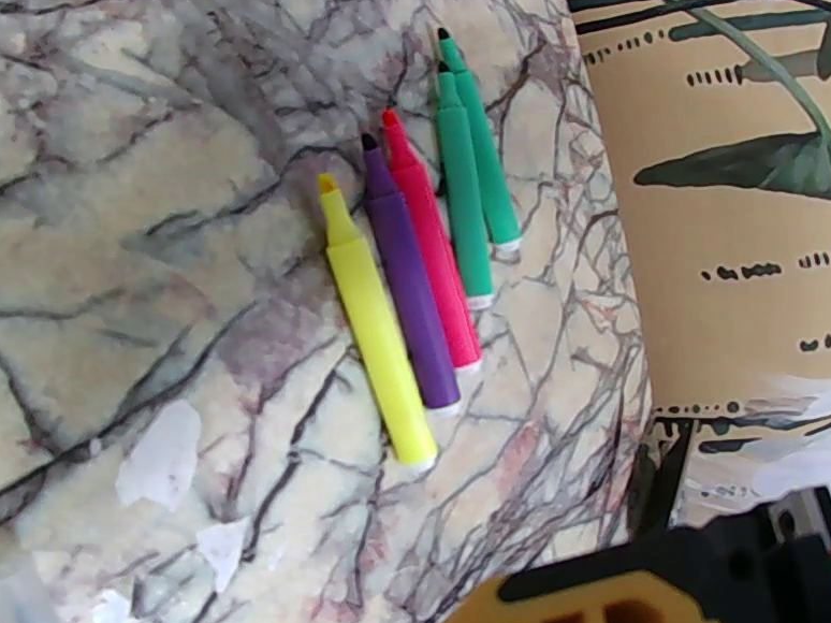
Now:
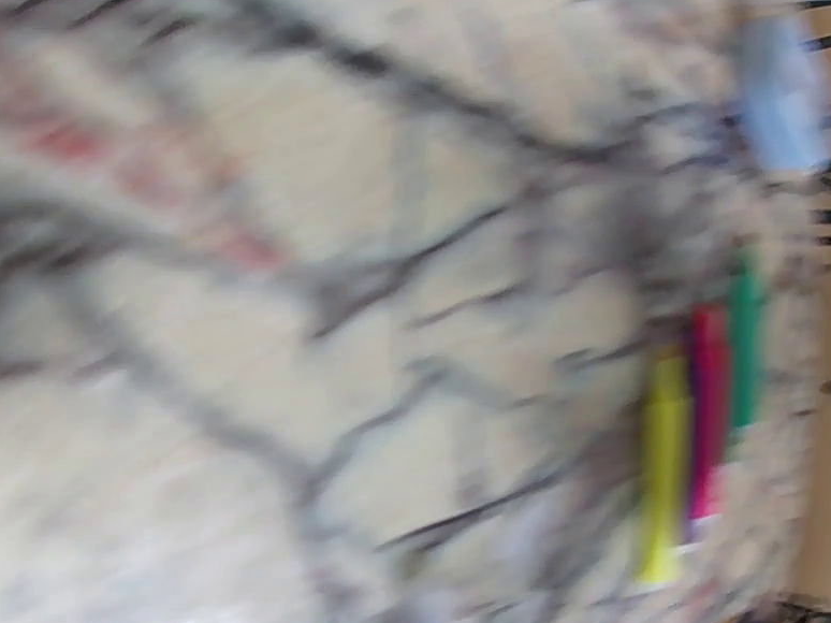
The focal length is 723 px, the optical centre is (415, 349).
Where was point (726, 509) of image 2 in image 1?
[520, 343]
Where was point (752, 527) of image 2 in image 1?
[578, 352]
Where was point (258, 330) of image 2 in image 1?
out of view
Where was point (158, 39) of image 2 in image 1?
out of view
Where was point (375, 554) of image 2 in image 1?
out of view
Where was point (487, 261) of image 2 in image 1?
out of view
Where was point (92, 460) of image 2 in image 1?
out of view
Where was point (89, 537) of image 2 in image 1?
out of view
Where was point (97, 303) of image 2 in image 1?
out of view
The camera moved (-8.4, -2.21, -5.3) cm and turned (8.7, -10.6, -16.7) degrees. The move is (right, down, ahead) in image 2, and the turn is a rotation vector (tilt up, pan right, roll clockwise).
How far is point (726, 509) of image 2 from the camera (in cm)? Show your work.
Same point in image 1: (520, 343)
Lens distortion: too large to triangulate
Estimated depth ≈ 43.5 cm
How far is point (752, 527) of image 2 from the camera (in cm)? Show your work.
Same point in image 1: (578, 352)
Lens distortion: too large to triangulate
Estimated depth ≈ 49.9 cm
